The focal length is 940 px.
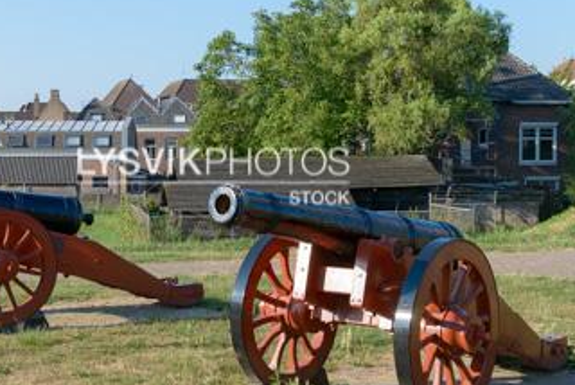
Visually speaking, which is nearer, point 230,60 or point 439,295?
point 439,295

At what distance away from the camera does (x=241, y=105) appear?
4220 centimetres

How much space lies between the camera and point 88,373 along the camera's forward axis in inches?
311

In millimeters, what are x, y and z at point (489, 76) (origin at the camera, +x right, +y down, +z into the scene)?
(7836, -4512, 37113)

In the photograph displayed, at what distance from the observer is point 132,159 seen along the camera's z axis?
60580 mm

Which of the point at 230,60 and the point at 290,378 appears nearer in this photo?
the point at 290,378

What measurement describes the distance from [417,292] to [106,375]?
128 inches

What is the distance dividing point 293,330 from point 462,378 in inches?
49.0

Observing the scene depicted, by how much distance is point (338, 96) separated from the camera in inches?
1519

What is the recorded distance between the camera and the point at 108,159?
61.8 metres

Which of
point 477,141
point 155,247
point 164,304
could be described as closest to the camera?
point 164,304

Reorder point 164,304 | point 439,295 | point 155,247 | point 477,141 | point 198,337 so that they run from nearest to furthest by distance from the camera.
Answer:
point 439,295 → point 198,337 → point 164,304 → point 155,247 → point 477,141

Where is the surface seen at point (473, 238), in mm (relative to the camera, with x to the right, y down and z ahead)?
(4733, 1165, 24436)

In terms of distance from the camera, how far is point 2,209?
9965mm

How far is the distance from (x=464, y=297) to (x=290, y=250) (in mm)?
1465

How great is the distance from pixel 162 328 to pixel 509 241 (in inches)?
555

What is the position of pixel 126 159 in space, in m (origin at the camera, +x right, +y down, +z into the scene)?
(-10.04, -2.07, 58.30)

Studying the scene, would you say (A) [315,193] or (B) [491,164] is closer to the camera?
(A) [315,193]

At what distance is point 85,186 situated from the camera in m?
59.9

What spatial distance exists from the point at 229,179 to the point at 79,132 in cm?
3447

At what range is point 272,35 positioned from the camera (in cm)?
4176

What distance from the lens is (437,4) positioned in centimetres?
3649

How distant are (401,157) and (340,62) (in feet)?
16.8
